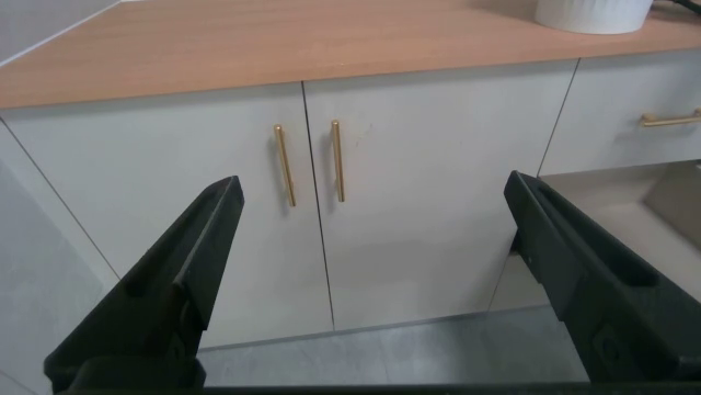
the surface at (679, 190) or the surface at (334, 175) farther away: surface at (679, 190)
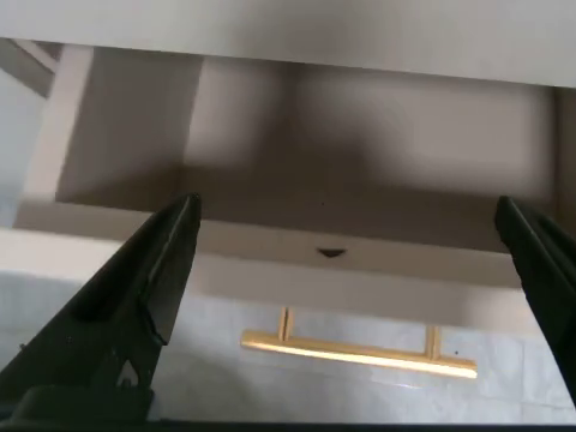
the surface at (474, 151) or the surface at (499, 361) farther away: surface at (499, 361)
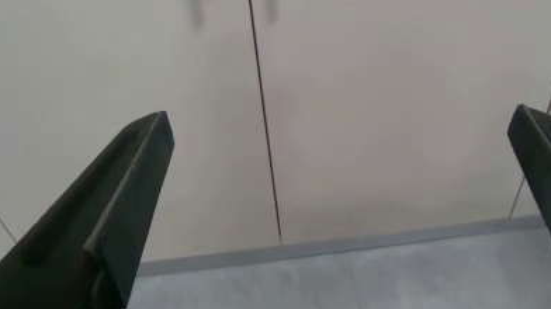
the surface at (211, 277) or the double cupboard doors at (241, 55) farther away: surface at (211, 277)
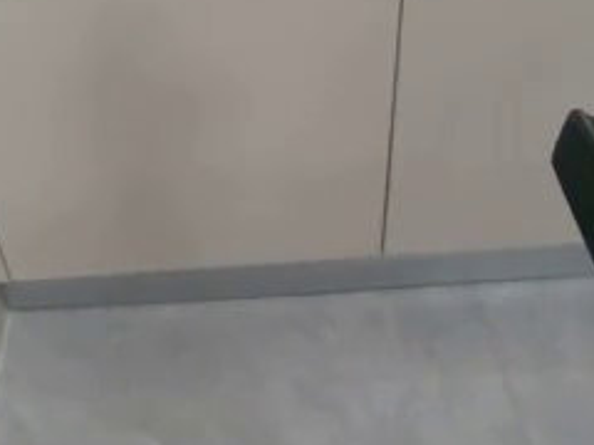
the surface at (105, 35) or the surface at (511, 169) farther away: surface at (511, 169)
